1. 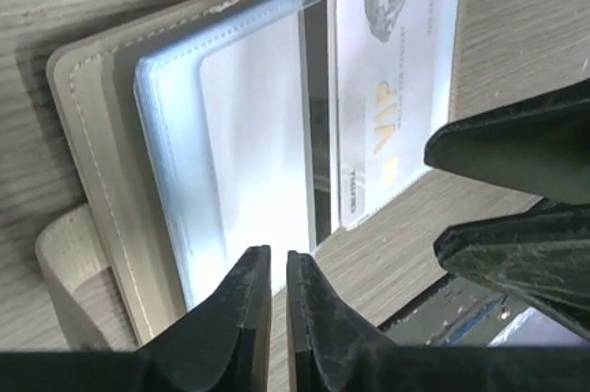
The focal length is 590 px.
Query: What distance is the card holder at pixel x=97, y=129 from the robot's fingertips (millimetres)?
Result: 53 mm
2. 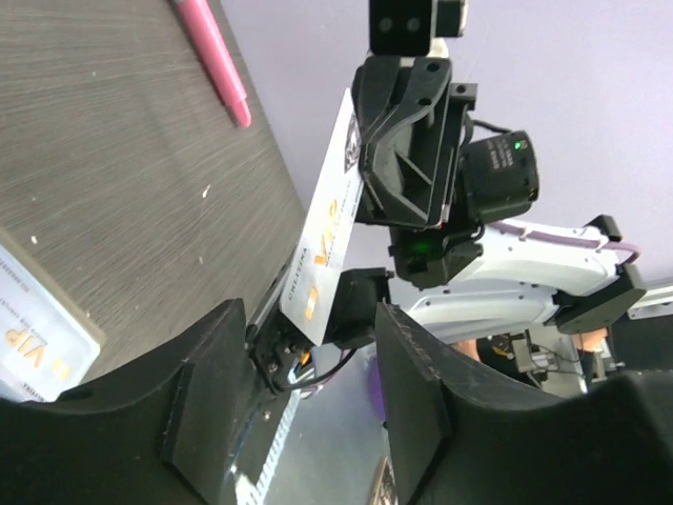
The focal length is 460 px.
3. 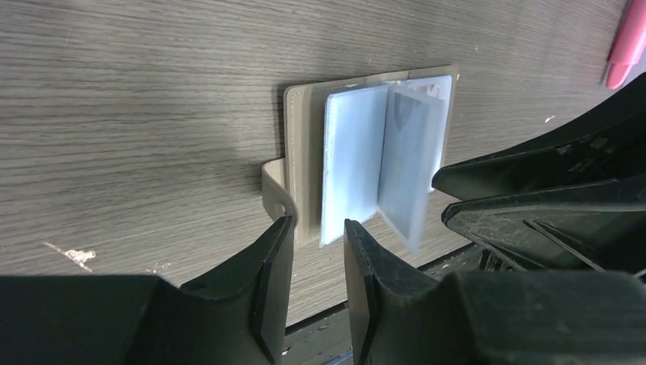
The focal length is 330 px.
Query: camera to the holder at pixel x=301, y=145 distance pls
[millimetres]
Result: 191 mm
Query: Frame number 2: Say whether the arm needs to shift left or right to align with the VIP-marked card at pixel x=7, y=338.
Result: left
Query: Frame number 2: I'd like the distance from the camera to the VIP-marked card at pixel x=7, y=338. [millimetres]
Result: 253 mm
